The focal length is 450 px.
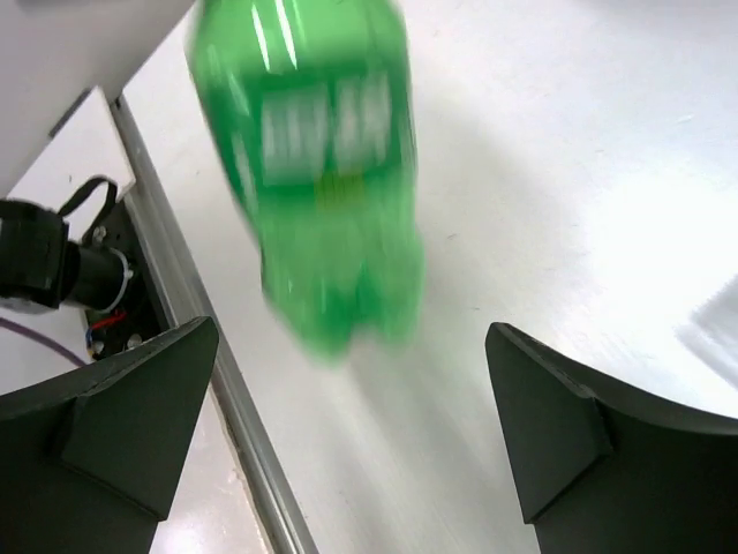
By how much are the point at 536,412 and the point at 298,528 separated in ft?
0.891

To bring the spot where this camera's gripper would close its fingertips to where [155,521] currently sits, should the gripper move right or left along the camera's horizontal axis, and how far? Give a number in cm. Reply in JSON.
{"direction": "left", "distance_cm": 4.7}

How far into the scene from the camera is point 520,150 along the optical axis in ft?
0.999

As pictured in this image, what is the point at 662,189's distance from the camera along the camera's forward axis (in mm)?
258

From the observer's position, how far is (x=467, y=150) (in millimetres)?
324

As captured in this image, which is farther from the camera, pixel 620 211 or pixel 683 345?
pixel 620 211

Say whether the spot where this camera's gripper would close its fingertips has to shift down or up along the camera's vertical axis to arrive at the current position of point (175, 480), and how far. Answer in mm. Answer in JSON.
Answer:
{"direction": "down", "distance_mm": 37}

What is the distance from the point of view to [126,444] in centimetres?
9.7

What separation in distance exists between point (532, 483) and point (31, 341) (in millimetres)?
622

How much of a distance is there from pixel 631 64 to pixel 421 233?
17.0 cm

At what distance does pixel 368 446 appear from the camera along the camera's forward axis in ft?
1.010

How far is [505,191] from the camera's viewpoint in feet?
0.994

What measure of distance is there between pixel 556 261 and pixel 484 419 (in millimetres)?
107

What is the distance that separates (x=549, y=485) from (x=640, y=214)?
8.56 inches

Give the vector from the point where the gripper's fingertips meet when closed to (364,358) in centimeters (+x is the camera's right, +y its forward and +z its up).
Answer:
(0.3, 17.5, -3.7)

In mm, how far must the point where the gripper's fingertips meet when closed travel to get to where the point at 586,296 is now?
177

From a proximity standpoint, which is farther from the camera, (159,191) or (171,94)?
(171,94)

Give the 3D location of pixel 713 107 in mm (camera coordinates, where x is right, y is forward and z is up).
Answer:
(197, 255, 101)

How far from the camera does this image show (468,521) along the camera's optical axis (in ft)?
0.876

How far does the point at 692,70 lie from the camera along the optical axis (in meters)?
0.264

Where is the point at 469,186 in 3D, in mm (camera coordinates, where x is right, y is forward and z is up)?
(70, 316, 68)

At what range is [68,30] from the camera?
1.763ft

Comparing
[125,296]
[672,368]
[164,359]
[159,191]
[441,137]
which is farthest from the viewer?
[159,191]

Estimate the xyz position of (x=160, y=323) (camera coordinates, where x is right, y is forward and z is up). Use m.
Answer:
(-0.200, 0.431, -0.038)

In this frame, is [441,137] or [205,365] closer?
[205,365]

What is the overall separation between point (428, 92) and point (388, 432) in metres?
0.255

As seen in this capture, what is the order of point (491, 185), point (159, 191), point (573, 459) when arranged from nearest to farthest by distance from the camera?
point (573, 459), point (491, 185), point (159, 191)
